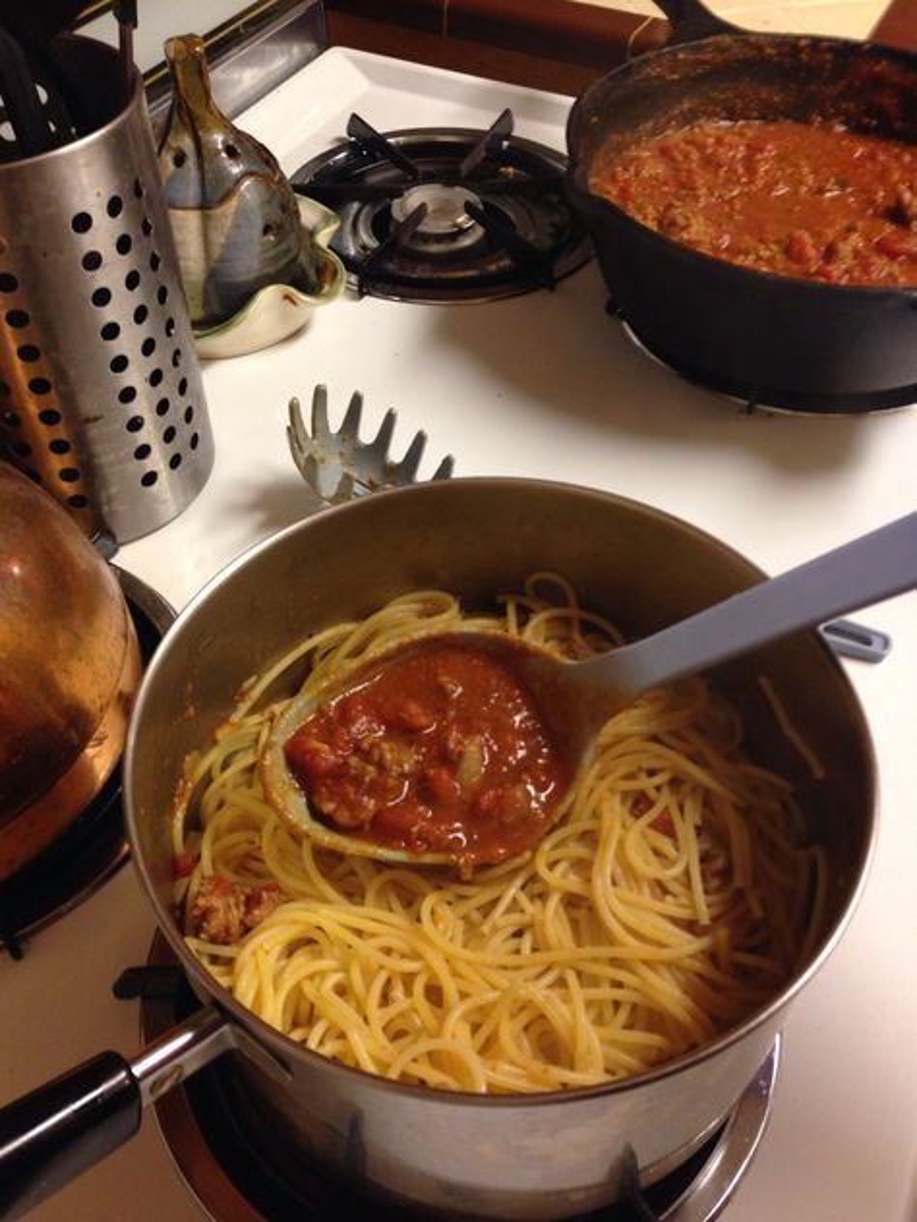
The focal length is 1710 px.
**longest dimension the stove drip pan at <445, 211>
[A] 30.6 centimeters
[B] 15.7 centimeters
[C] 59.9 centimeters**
B

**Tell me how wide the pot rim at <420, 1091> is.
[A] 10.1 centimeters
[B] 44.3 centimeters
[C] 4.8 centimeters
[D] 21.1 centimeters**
D

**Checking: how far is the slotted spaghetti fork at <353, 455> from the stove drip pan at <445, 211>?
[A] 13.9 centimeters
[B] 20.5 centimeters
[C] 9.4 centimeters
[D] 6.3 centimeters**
B

